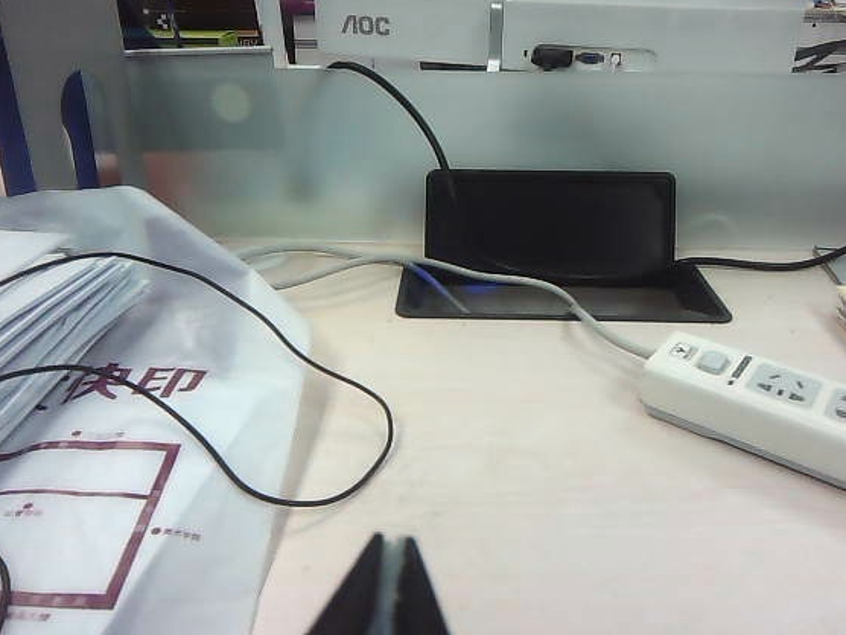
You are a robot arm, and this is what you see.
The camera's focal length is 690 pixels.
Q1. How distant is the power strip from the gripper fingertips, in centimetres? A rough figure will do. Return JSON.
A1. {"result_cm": 34}

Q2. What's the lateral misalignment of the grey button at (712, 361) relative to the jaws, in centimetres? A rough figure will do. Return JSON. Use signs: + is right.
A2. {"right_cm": 16}

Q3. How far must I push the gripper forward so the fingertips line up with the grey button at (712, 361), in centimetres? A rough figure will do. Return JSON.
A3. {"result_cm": 28}

